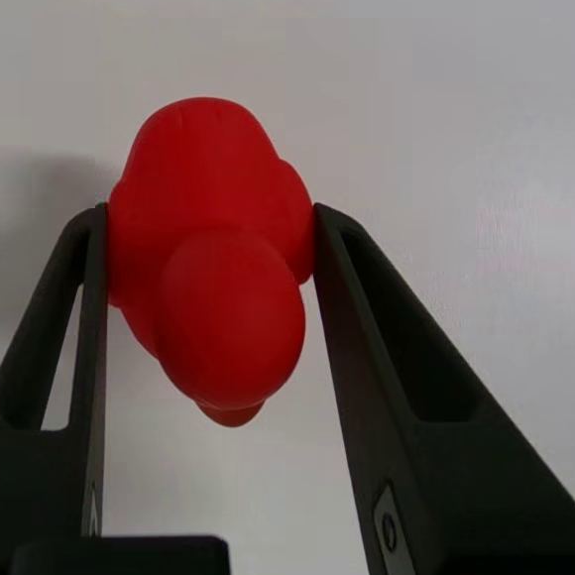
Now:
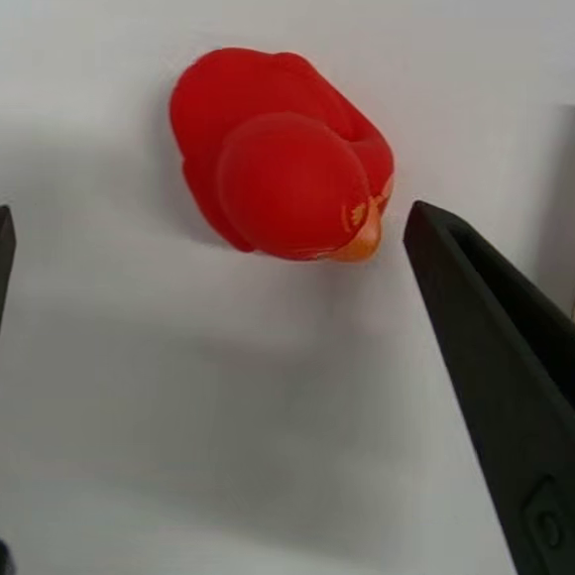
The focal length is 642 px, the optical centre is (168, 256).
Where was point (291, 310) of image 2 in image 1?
out of view
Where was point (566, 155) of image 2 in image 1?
out of view
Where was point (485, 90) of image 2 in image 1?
out of view
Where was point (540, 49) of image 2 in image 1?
out of view
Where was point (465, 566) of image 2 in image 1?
out of view
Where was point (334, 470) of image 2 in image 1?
out of view
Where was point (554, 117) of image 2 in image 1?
out of view
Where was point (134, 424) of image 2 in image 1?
out of view
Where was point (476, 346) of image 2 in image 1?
on the gripper
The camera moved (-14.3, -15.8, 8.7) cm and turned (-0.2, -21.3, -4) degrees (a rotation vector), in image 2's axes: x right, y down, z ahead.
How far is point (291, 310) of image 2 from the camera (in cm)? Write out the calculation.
Match in image 1: out of view, so can't triangulate
Depth ≈ 15.7 cm
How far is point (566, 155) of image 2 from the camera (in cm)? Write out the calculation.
Match in image 1: out of view, so can't triangulate
Depth ≈ 13.2 cm
